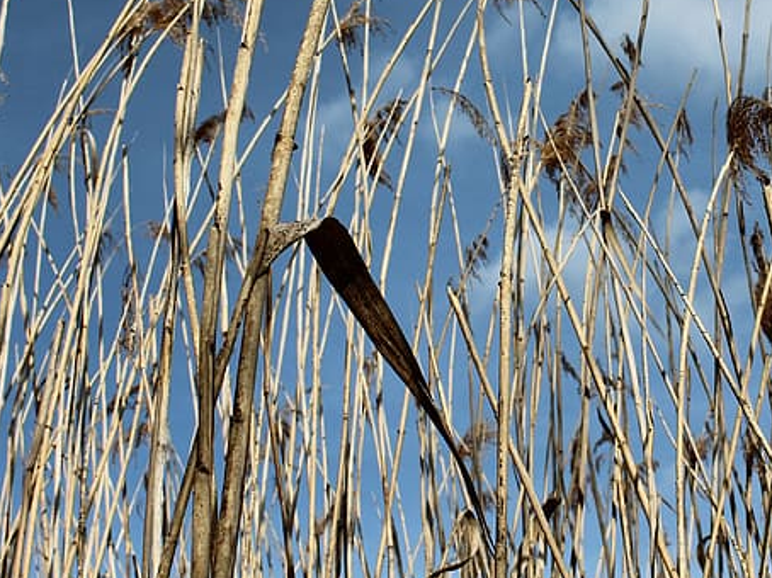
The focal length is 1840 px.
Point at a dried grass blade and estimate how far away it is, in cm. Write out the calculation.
Location: (386, 335)
Opposite edges: (322, 223), (492, 543)
Apparent size = sqrt((492 - 322)^2 + (543 - 223)^2) = 362 px
Actual size ≈ 24.0 cm
Distance from the camera = focal length * actual size / apparent size = 1840 * 24.0 / 362 = 122.0 cm
